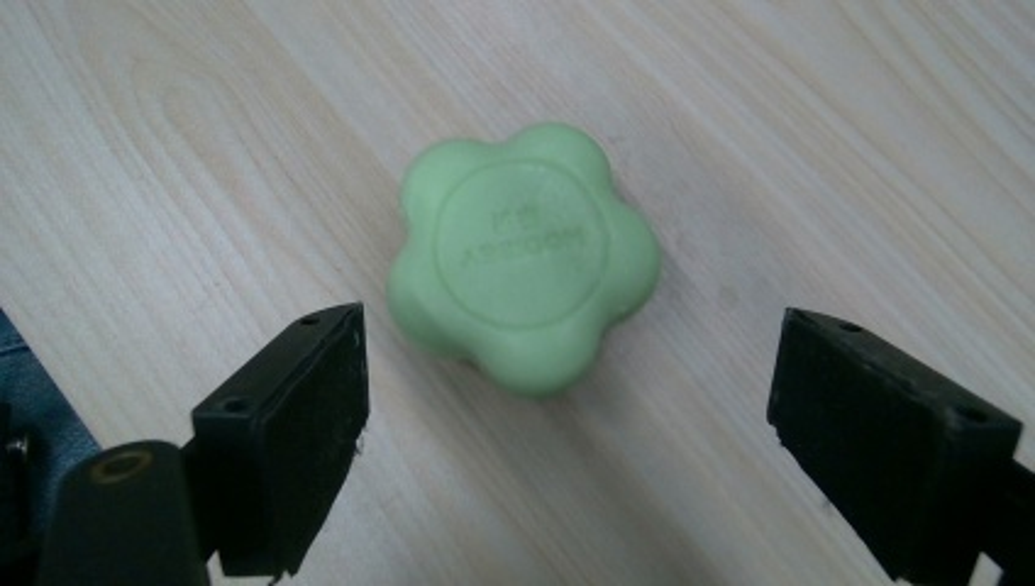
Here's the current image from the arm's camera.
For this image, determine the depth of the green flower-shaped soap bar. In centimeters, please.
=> The green flower-shaped soap bar sits about 11.7 cm away.
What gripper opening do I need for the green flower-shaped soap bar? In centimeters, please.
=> roughly 5.8 cm
